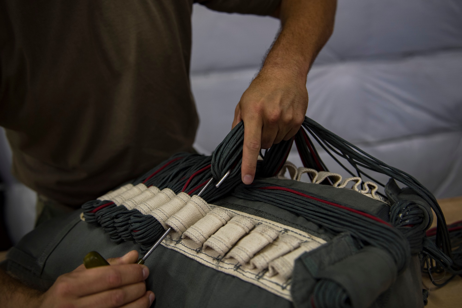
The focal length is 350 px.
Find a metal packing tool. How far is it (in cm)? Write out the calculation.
Pixel: (101, 261)
Opposite edges: (86, 267), (229, 173)
Size in pixels = √((229 − 86)² + (267 − 173)²) = 171 px
Physical size ≈ 21.1 cm
Depth = focal length × physical size ÷ size in pixels = 350 × 21.1 ÷ 171 = 43.2 cm
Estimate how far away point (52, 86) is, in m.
0.670
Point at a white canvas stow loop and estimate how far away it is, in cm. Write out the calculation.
Pixel: (252, 243)
Opposite edges: (226, 257), (273, 228)
Size in pixels = √((273 − 226)² + (257 − 228)²) = 55 px
Physical size ≈ 6.8 cm
Depth = focal length × physical size ÷ size in pixels = 350 × 6.8 ÷ 55 = 43.3 cm
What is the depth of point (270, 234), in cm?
44.4
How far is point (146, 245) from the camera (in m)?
0.500
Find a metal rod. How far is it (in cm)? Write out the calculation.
Pixel: (168, 230)
Opposite edges: (139, 263), (228, 171)
Size in pixels = √((228 − 139)² + (263 − 171)²) = 128 px
Physical size ≈ 17.6 cm
Depth = focal length × physical size ÷ size in pixels = 350 × 17.6 ÷ 128 = 48.1 cm
